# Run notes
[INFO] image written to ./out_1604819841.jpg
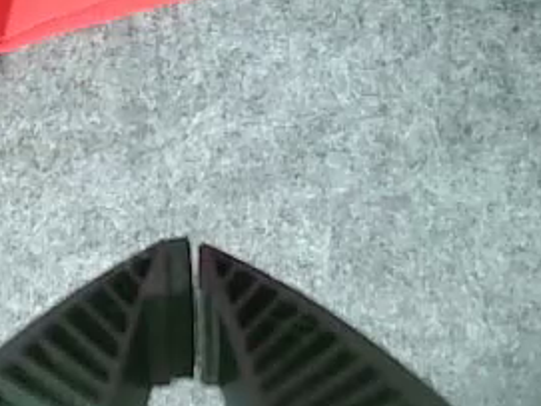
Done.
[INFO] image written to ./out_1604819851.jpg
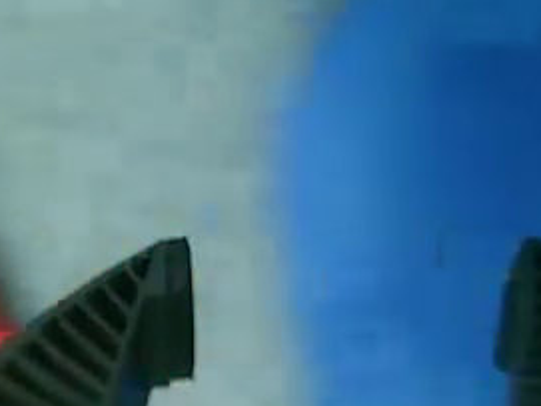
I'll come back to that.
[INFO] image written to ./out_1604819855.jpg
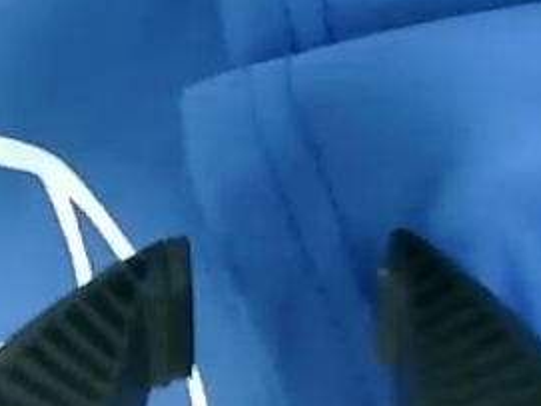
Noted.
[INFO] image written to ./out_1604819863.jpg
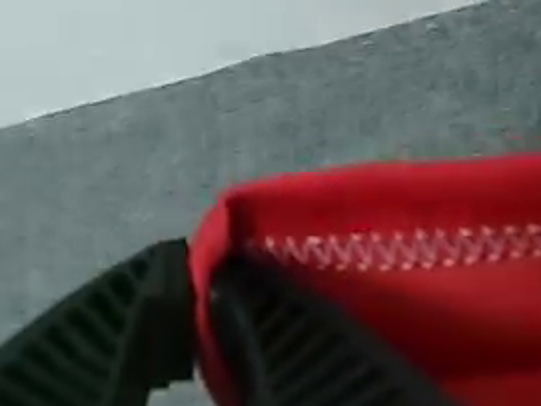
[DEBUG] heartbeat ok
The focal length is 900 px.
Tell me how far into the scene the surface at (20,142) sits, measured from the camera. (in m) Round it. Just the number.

0.48

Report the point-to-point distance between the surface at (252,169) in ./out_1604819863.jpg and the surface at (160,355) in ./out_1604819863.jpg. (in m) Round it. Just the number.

0.31

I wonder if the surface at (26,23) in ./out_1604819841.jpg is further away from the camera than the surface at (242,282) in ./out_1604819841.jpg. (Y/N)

Y

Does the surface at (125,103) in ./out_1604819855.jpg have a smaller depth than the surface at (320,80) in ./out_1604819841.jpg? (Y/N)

Y

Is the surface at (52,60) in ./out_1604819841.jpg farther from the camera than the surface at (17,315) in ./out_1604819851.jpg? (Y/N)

N

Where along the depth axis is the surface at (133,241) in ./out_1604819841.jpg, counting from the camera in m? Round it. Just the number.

0.25

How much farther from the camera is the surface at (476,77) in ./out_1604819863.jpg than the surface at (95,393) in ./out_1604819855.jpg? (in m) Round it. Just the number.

0.31

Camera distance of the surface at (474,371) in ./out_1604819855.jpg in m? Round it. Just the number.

0.10

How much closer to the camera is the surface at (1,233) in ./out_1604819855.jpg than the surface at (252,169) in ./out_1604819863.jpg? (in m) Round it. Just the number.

0.29

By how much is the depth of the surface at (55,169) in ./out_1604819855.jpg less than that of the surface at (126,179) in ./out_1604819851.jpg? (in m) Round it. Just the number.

0.14

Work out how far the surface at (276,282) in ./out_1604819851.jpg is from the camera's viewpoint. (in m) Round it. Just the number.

0.27

